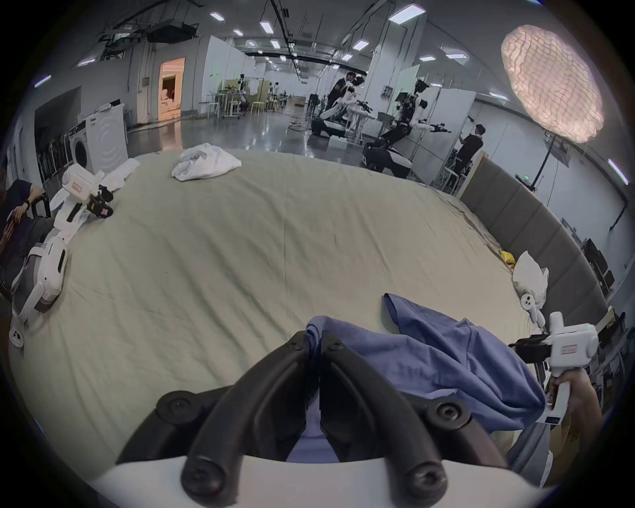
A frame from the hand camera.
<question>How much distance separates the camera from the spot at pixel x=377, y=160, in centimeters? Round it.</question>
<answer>220</answer>
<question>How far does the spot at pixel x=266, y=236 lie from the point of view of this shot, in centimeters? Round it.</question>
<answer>34</answer>
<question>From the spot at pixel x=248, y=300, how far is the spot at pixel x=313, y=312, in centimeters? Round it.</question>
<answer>9</answer>
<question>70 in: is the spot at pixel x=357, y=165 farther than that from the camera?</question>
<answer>Yes</answer>
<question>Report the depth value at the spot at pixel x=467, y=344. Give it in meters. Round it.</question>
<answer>0.23</answer>
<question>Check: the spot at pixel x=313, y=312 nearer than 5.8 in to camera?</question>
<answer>No</answer>
